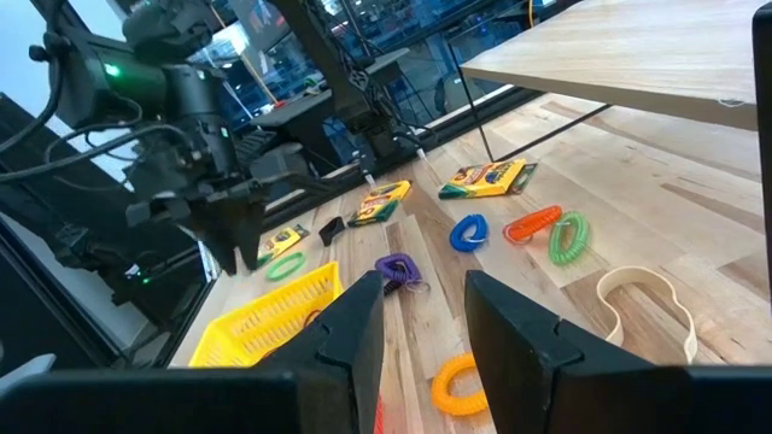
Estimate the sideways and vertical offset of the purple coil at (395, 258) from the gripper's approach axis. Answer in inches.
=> left: 0.6 inches and down: 5.3 inches
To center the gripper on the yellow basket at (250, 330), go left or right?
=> left
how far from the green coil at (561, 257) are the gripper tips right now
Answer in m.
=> 0.254 metres
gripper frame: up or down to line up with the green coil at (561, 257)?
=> down
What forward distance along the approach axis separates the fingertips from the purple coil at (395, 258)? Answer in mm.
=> 287 millimetres
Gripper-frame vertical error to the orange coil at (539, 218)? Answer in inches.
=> down: 3.0 inches
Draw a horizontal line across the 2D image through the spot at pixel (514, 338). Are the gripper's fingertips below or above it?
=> above
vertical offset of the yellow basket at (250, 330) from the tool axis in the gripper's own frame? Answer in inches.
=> down: 7.7 inches
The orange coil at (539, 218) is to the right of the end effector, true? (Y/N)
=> Y
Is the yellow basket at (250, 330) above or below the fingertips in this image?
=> below
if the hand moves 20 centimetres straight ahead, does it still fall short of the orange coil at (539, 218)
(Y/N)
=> Y
